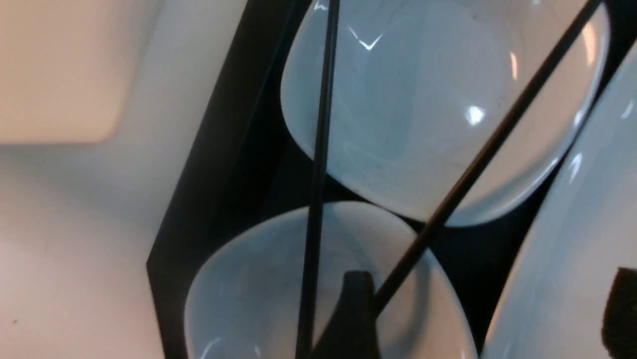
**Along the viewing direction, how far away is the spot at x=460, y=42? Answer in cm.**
About 22.2 centimeters

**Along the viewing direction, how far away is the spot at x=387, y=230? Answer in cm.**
About 20.0 centimeters

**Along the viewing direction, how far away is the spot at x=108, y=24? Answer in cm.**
About 23.7 centimeters

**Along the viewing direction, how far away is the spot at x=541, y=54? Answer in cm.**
About 20.1 centimeters

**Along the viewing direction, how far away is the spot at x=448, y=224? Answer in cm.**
About 20.4 centimeters

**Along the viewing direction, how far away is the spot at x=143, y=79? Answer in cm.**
About 27.5 centimeters

